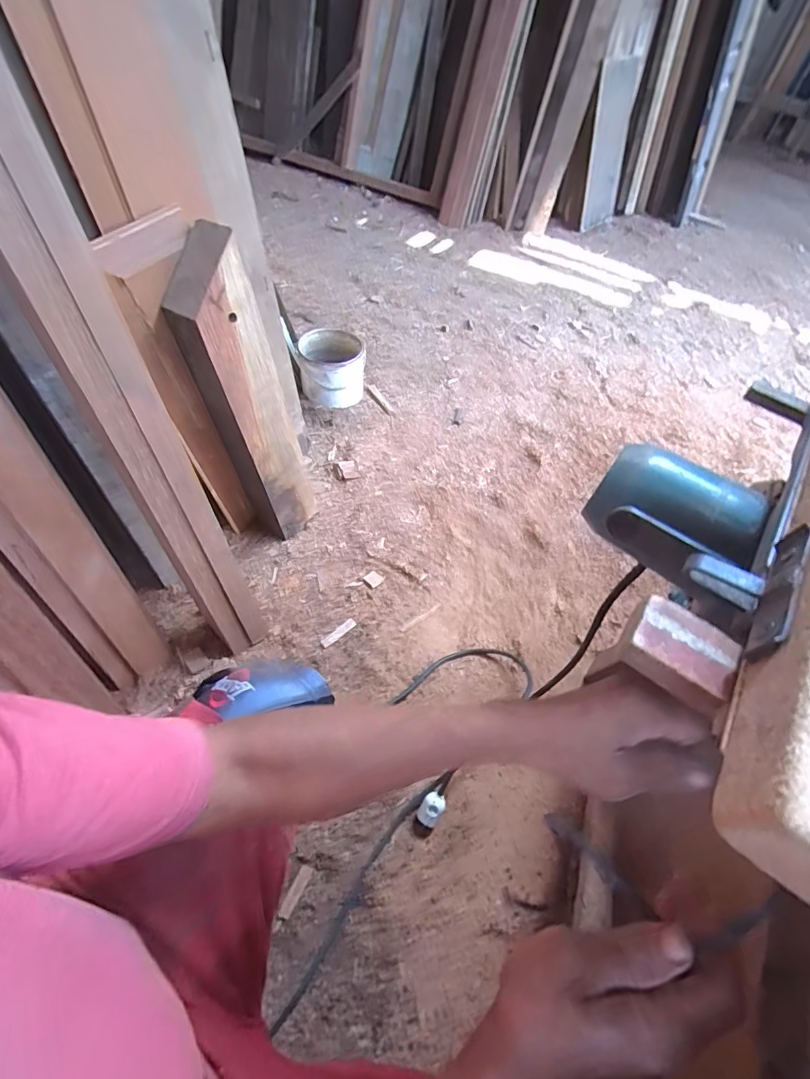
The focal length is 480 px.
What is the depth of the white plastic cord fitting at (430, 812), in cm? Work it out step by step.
Endpoints: (443, 795), (423, 826)
Physical size ~ 6.0 cm
Apparent size = sqrt((443 - 423)**2 + (826 - 795)**2) = 37 px
Distance = focal length * physical size / apparent size = 480 * 6.0 / 37 = 77.8 cm
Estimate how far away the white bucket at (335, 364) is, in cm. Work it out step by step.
Endpoints: (331, 328), (331, 410)
Physical size ~ 23.5 cm
Apparent size = 410 - 328 = 82 px
Distance = focal length * physical size / apparent size = 480 * 23.5 / 82 = 137.6 cm
